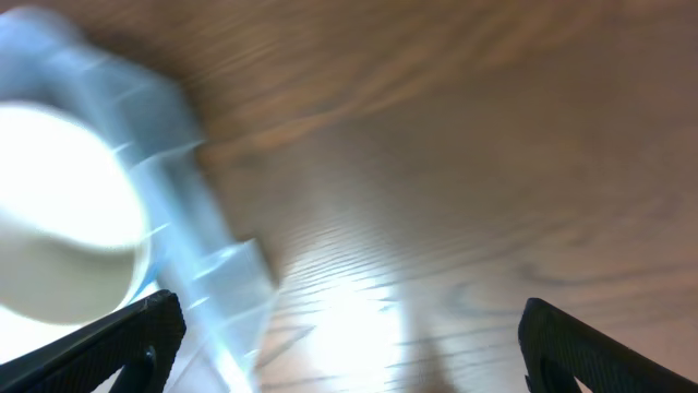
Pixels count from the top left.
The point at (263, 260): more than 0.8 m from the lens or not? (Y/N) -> N.
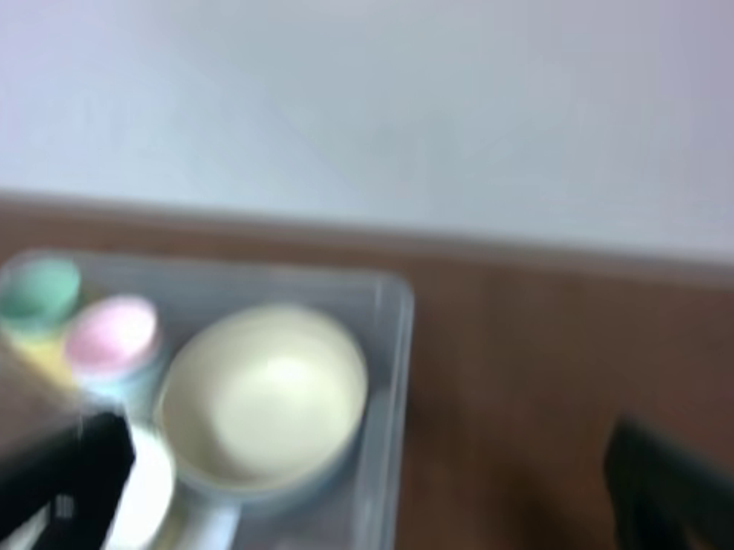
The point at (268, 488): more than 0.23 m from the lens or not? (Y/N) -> Y.
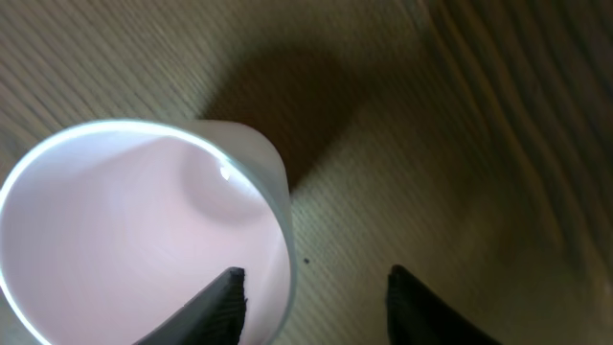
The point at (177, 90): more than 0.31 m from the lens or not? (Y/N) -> N.
